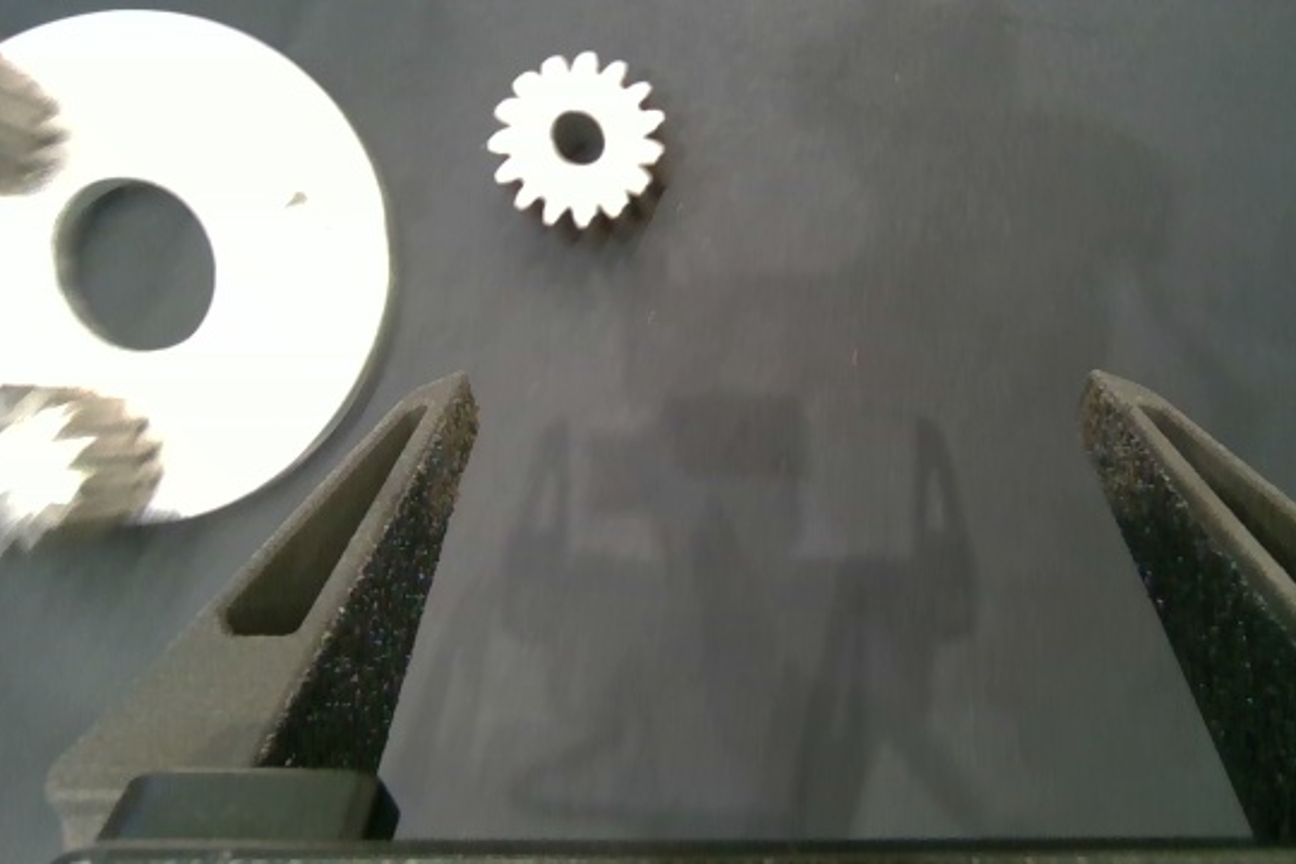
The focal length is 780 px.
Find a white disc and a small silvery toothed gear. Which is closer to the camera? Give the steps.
White disc: pixel (195, 116), depth: about 21.0 cm
Small silvery toothed gear: pixel (56, 466), depth: about 18.5 cm
Compare the depths: 18.5 < 21.0
Answer: small silvery toothed gear
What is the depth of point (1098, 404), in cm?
11.9
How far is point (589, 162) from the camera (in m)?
0.209
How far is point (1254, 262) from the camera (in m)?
0.217
